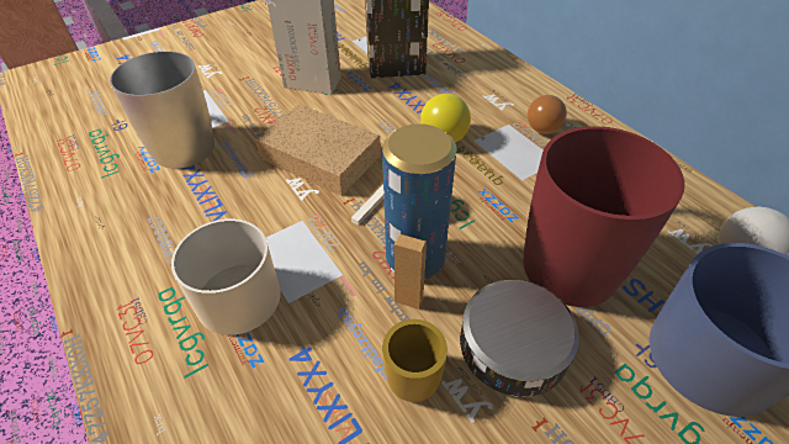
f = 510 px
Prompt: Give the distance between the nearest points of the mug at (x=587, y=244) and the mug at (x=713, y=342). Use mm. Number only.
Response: 27

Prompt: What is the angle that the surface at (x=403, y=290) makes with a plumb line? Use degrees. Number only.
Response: 0

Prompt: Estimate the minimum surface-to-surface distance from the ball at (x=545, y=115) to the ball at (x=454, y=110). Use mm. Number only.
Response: 67

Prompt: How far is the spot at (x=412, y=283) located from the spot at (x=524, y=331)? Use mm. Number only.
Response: 92

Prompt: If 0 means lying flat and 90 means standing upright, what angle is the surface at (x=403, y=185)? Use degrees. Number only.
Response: 90

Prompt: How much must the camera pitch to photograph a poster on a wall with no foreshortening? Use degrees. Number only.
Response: 48

